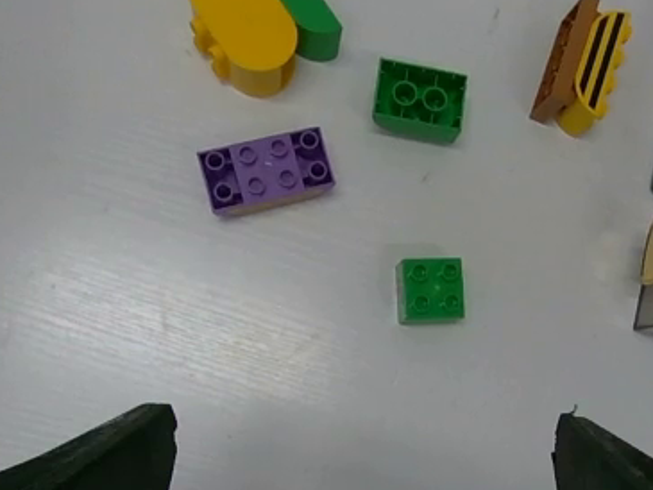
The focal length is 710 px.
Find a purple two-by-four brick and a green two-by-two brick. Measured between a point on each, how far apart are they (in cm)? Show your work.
Purple two-by-four brick: pixel (269, 172), depth ≈ 35.1 cm
Green two-by-two brick: pixel (419, 99), depth ≈ 36.6 cm
Gap across the image ≈ 8.7 cm
Depth gap = 36.6 − 35.1 = 1.5 cm
Distance = √(gap across the image² + depth gap²) = √(8.7² + 1.5²) = 8.8 cm
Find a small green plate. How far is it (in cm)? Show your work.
Position in the image: (432, 290)
Edges: (398, 291), (464, 291)
Size in pixels = 464 − 398 = 66 px
Physical size ≈ 3.5 cm
Depth = focal length × physical size ÷ size in pixels = 710 × 3.5 ÷ 66 = 37.7 cm
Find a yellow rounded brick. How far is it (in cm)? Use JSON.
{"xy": [245, 22], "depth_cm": 34.1}
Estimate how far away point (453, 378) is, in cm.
37.9
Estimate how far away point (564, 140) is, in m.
0.400
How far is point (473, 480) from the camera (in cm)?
37.7
